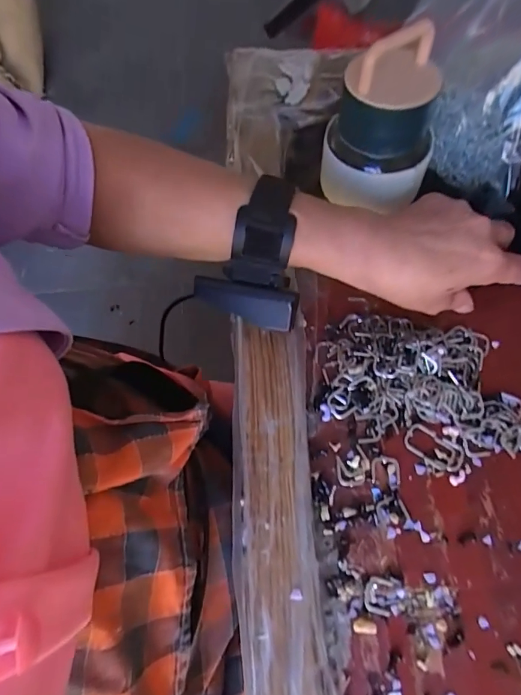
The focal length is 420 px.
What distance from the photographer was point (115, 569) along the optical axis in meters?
0.216

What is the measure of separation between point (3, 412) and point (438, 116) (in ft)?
1.235

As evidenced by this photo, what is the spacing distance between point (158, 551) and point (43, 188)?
8.24 inches

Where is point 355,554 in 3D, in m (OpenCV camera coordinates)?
(0.060, 0.130, 0.264)

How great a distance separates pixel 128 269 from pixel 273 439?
0.961m

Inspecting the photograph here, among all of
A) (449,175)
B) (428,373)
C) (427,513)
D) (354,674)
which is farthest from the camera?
(449,175)

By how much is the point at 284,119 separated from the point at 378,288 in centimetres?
23.2

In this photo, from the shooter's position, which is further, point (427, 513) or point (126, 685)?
point (427, 513)

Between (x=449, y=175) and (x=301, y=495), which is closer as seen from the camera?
(x=301, y=495)

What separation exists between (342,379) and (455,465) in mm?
93

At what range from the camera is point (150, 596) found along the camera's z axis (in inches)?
9.45

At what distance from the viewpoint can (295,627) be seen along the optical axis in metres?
0.238

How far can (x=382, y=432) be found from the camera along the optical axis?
28.9cm

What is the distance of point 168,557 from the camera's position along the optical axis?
254mm

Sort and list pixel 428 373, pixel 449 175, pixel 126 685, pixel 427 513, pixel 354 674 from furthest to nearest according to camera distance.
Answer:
pixel 449 175, pixel 428 373, pixel 427 513, pixel 354 674, pixel 126 685

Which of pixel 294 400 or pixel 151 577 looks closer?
pixel 151 577

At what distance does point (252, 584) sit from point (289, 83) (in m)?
0.422

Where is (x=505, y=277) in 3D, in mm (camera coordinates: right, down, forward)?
(159, -45, 273)

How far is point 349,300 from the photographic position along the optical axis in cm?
33.0

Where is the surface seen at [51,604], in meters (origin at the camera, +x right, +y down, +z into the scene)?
(-0.064, 0.079, 0.129)

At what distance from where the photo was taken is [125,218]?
24.5 centimetres

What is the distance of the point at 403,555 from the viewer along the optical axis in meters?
0.262

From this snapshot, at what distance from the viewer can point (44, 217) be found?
0.741 ft
